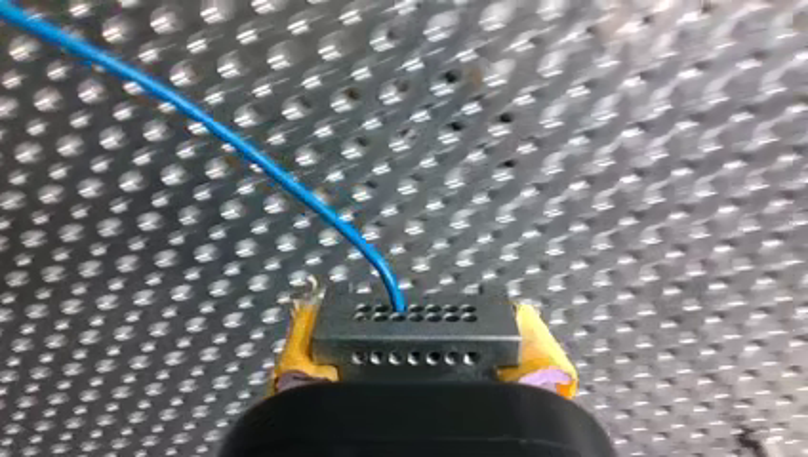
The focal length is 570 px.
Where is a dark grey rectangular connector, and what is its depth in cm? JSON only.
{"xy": [446, 341], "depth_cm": 11.3}
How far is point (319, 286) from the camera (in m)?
0.276
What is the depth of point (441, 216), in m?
0.252
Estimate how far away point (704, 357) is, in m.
0.284
